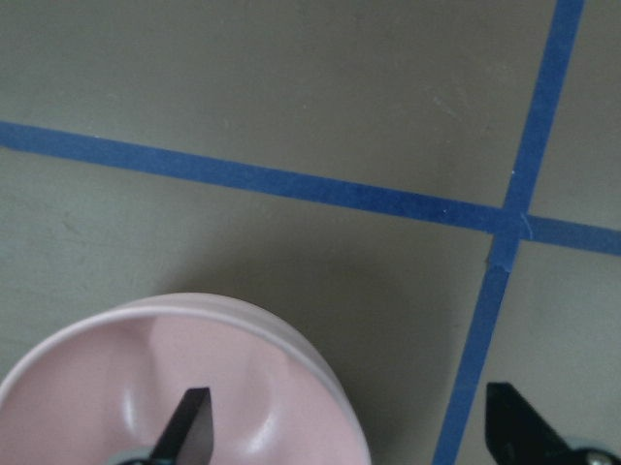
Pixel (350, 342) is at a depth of 183 mm.
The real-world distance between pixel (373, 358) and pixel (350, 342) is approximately 12 mm.
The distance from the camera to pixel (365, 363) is 185 mm.
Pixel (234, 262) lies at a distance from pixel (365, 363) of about 68 mm.
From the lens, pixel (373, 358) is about 184 mm away.
